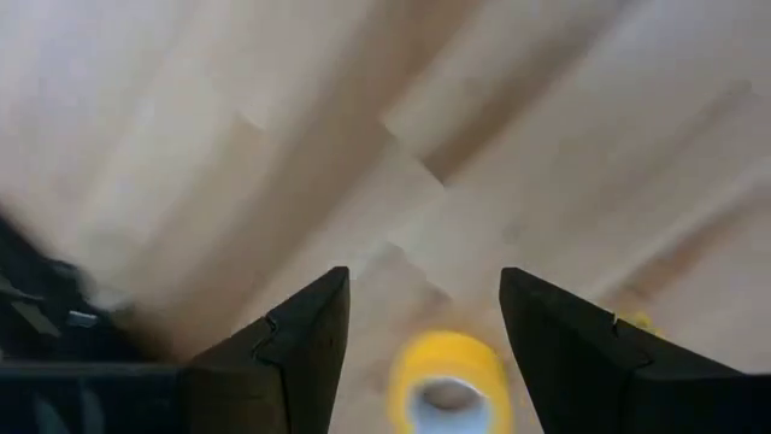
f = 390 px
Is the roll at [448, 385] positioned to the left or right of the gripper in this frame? right
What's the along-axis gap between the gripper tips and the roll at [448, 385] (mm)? 61 millimetres
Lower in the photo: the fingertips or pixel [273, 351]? pixel [273, 351]
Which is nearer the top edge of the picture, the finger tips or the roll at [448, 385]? the finger tips
